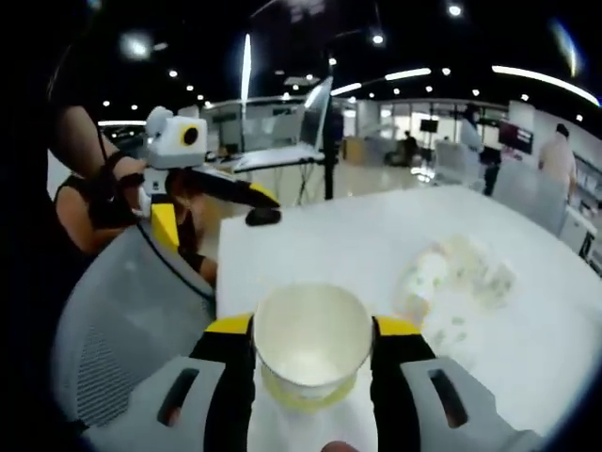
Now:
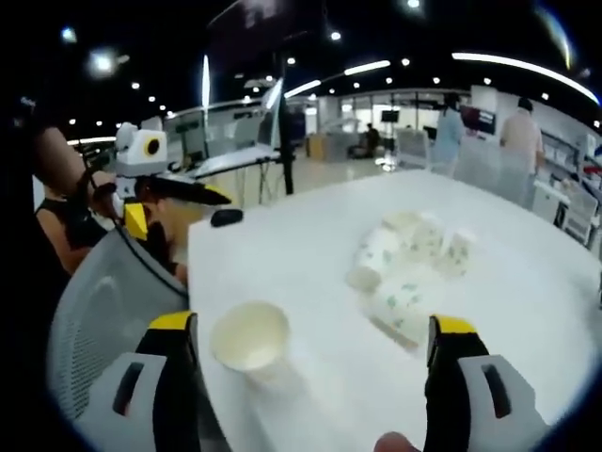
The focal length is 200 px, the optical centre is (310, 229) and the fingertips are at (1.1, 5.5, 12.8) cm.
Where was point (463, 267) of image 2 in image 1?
[504, 300]
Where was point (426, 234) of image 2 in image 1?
[474, 263]
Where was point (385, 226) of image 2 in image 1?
[437, 250]
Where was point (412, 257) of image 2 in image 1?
[458, 285]
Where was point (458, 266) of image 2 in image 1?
[499, 298]
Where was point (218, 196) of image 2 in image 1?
[264, 197]
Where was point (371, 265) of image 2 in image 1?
[421, 292]
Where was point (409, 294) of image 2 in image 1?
[457, 329]
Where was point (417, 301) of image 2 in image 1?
[466, 337]
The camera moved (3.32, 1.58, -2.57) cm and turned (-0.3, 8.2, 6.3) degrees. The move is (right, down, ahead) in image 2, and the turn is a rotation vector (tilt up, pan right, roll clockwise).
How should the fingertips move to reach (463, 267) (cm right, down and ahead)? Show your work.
In image 1: (504, 300)
Lens distortion: too large to triangulate
Depth ~ 24.7 cm
Right of the camera ~ 24.3 cm
Down from the camera ~ 6.2 cm
Offset = (right, down, depth) - fingertips = (24.3, 6.2, 24.7) - (1.1, 5.5, 12.8) = (23.2, 0.7, 11.9) cm
Is that point where the fingertips would close? no
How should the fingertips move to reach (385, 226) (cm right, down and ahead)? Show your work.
In image 1: (437, 250)
Lens distortion: too large to triangulate
Depth ~ 31.5 cm
Right of the camera ~ 12.3 cm
Down from the camera ~ -0.4 cm
Offset = (right, down, depth) - fingertips = (12.3, -0.4, 31.5) - (1.1, 5.5, 12.8) = (11.2, -5.9, 18.7) cm
Is that point where the fingertips would close? no
